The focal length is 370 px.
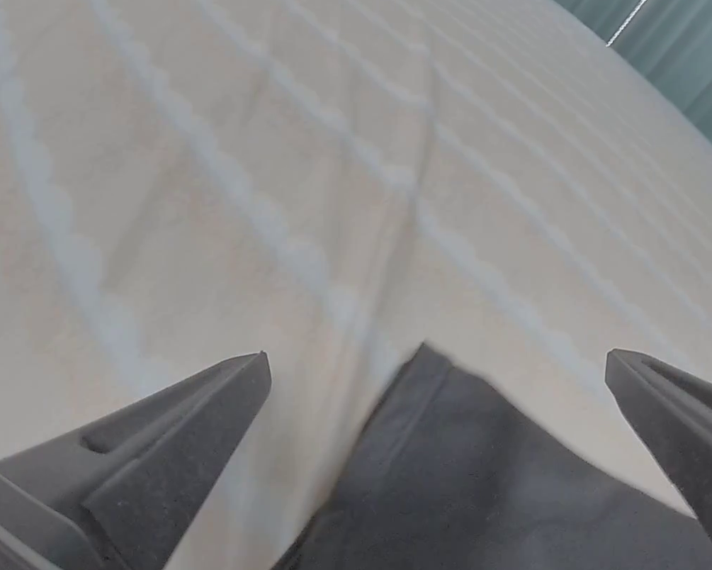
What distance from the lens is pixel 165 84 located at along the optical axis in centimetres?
18.3

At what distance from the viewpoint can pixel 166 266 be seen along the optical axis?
147mm

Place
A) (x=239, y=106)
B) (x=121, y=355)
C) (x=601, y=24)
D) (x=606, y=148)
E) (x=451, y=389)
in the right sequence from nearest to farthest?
(x=121, y=355)
(x=451, y=389)
(x=239, y=106)
(x=606, y=148)
(x=601, y=24)

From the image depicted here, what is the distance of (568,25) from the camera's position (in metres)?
0.676

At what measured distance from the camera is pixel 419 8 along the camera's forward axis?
35.4cm

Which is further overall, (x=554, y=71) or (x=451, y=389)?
(x=554, y=71)

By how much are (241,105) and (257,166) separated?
0.047 metres

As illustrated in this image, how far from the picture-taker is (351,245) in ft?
0.589

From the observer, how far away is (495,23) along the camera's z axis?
1.420 ft

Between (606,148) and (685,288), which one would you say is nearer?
(685,288)

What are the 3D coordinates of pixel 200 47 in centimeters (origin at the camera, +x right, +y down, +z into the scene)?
(-11.0, -14.7, 20.5)

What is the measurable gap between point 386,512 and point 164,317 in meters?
0.104

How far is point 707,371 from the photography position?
0.223m

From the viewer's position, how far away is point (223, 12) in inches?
9.01

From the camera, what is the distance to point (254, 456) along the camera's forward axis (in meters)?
0.131

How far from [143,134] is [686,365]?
389 millimetres

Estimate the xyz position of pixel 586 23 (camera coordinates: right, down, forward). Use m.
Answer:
(0.865, -0.974, 0.974)

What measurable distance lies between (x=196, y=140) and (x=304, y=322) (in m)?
0.107

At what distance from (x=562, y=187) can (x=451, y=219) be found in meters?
0.134

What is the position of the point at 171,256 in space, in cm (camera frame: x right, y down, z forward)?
(-7.6, -0.8, 14.9)

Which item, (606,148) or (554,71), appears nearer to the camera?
(606,148)

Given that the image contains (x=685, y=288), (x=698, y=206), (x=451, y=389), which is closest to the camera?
(x=451, y=389)

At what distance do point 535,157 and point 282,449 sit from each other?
282 millimetres
